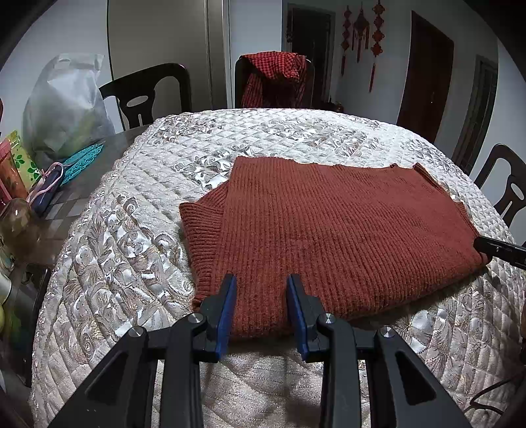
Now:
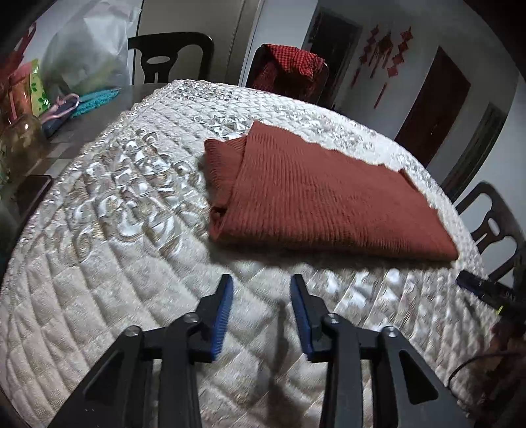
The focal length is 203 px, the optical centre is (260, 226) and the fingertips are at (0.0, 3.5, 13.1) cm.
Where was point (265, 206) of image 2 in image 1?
[250, 292]
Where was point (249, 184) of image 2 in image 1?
[231, 260]
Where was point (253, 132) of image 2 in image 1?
[236, 175]
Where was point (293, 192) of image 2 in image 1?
[286, 259]
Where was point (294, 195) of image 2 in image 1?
[286, 263]
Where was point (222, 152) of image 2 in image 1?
[197, 219]
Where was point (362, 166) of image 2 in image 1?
[369, 178]
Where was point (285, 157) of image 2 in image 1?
[274, 202]
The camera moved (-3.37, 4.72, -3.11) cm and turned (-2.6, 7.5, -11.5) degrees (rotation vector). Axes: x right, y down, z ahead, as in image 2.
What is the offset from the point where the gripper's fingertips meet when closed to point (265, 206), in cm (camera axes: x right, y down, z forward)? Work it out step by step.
In image 1: (250, 292)
Lens distortion: small
Without the rotation = (250, 292) rotated by (2.6, -7.5, 11.5) degrees = (211, 277)
Parallax in y = 277 - 206 = 71 px
Pixels from centre = 277 - 226 = 51 px
Depth = (focal length * move down - pixels from centre * move ahead) / parallax = (203 * 4.72 - 51 * (-3.11)) / 71 = (958.16 - (-158.61)) / 71 = 1116.77 / 71 = 15.7 cm
Right of the camera = (x - centre x) * depth / focal length = (265 - 260) * 15.7 / 203 = 0.4 cm
Down from the camera = (y - centre y) * depth / focal length = (206 - 226) * 15.7 / 203 = -1.5 cm
Offset = (right, down, depth) - fingertips = (0.4, -1.5, 15.7) - (0.0, 3.5, 13.1) = (0.4, -5.0, 2.6) cm
Is that point where the fingertips would close? no
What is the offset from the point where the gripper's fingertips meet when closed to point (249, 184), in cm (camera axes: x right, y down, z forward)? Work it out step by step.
In image 1: (231, 260)
Lens distortion: small
Without the rotation = (231, 260) rotated by (2.6, -7.5, 11.5) degrees = (198, 242)
Parallax in y = 242 - 184 = 58 px
Pixels from centre = 242 - 226 = 16 px
Depth = (focal length * move down - pixels from centre * move ahead) / parallax = (203 * 4.72 - 16 * (-3.11)) / 58 = (958.16 - (-49.76)) / 58 = 1007.92 / 58 = 17.4 cm
Right of the camera = (x - centre x) * depth / focal length = (249 - 260) * 17.4 / 203 = -0.9 cm
Down from the camera = (y - centre y) * depth / focal length = (184 - 226) * 17.4 / 203 = -3.6 cm
Offset = (right, down, depth) - fingertips = (-0.9, -3.6, 17.4) - (0.0, 3.5, 13.1) = (-0.9, -7.1, 4.3) cm
Is that point where the fingertips would close? no
